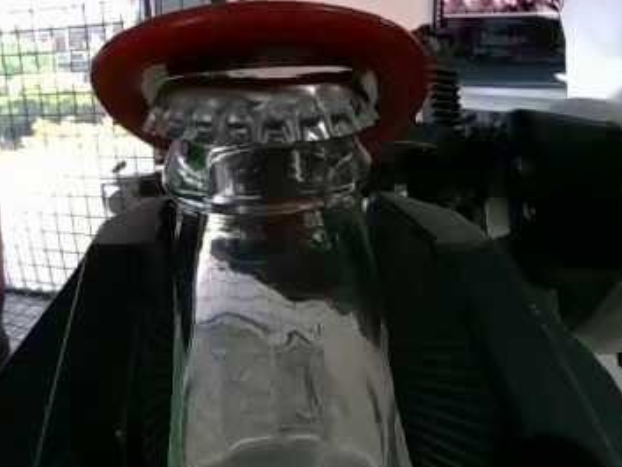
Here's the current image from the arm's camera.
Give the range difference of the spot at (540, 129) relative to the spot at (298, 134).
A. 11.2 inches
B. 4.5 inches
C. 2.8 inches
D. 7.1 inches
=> C
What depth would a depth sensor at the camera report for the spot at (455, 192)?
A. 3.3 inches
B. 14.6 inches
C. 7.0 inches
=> C
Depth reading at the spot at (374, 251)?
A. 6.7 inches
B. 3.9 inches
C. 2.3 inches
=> B
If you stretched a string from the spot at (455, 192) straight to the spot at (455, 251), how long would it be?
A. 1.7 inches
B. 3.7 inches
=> B
